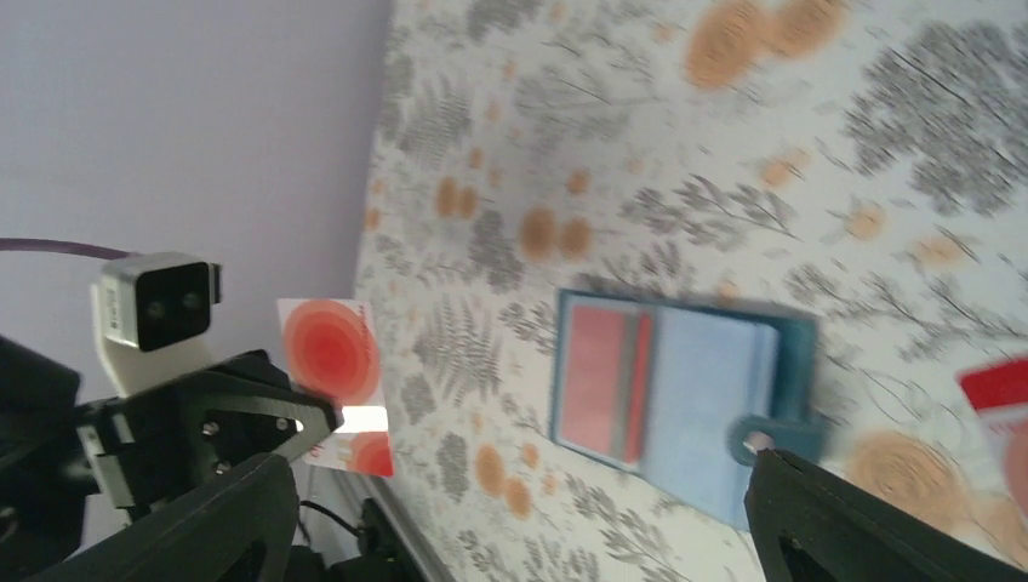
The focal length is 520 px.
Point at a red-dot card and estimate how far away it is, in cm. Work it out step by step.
Position in the image: (326, 324)
Edge pixels: (323, 300), (350, 469)
Size in pixels = √((350 − 323)² + (469 − 300)²) = 171 px
Physical size ≈ 8.2 cm
Depth = focal length × physical size ÷ size in pixels = 520 × 8.2 ÷ 171 = 24.9 cm
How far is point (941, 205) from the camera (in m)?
0.20
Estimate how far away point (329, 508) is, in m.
0.73
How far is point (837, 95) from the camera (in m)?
0.23
